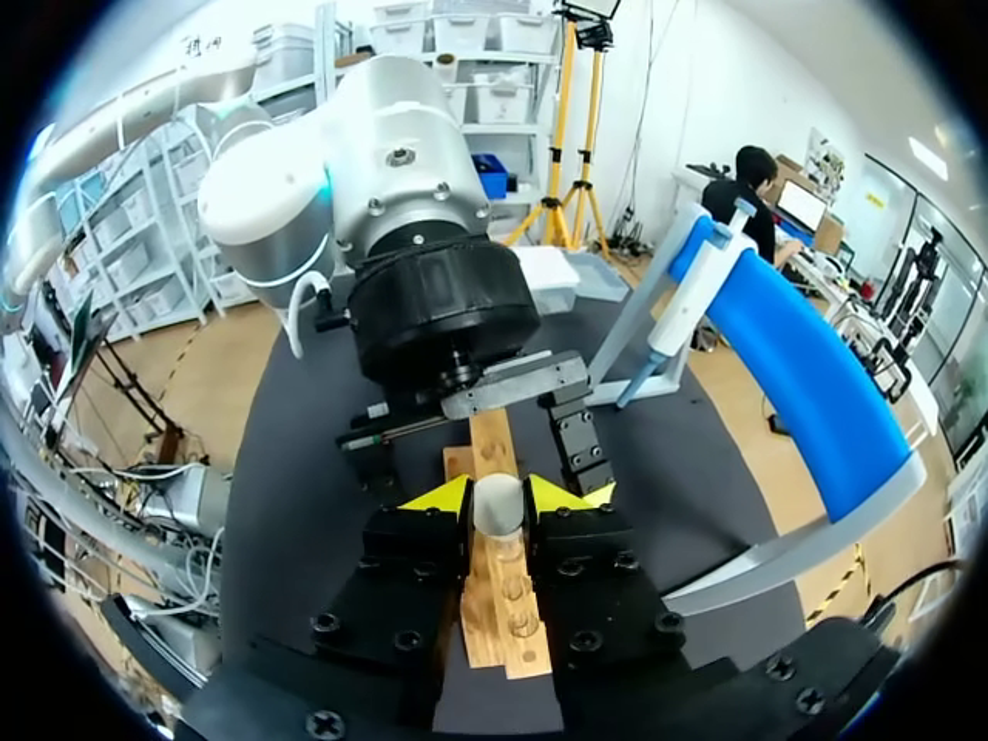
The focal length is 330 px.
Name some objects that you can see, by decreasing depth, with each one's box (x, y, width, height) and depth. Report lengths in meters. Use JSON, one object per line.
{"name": "yellow tripod", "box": [505, 20, 71, 230], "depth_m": 1.755}
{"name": "yellow tripod", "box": [562, 49, 48, 209], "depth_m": 1.714}
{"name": "white storage bin", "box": [211, 272, 42, 29], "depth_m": 1.572}
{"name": "blue storage bin", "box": [472, 153, 36, 48], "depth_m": 1.470}
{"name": "white storage bin", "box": [474, 82, 59, 42], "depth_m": 1.231}
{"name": "white storage bin", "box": [443, 85, 28, 40], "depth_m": 1.135}
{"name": "white storage bin", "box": [514, 247, 65, 68], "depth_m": 0.504}

